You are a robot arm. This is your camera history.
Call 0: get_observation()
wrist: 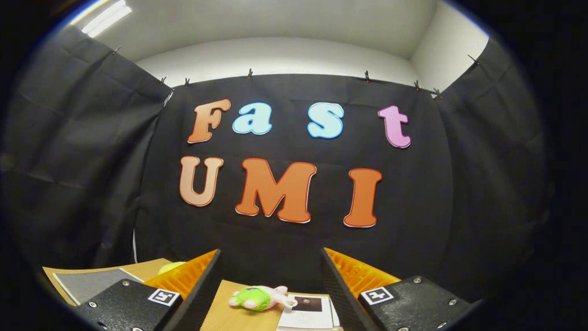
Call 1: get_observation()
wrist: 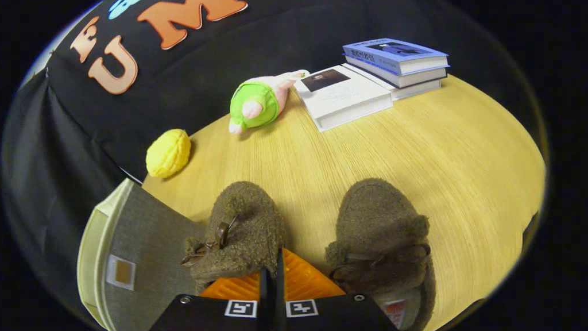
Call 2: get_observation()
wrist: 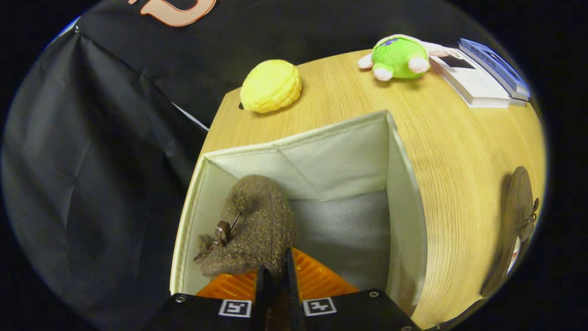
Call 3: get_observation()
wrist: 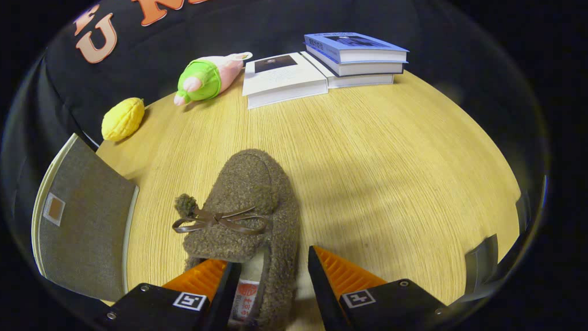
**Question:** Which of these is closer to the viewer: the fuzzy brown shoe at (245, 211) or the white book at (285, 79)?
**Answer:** the fuzzy brown shoe

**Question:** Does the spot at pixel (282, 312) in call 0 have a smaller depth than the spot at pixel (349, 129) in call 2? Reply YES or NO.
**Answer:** NO

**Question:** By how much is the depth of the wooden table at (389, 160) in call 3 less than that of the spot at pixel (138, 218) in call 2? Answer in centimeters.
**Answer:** 34 centimetres

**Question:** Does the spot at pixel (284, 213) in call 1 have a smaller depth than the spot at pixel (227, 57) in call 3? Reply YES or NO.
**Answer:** YES

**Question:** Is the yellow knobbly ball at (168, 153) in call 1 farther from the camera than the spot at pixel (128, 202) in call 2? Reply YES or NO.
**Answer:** NO

